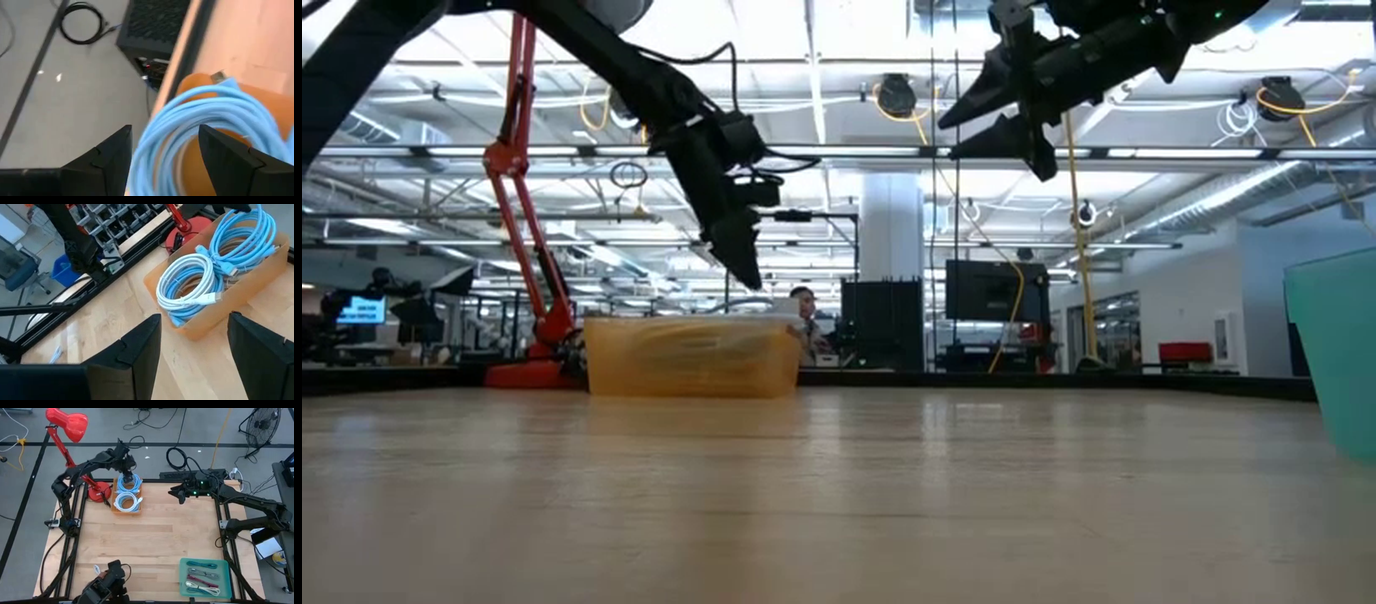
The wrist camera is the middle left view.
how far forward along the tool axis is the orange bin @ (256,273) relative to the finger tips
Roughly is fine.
approx. 0.25m
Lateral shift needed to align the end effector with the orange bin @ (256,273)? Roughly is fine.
0.14m to the right
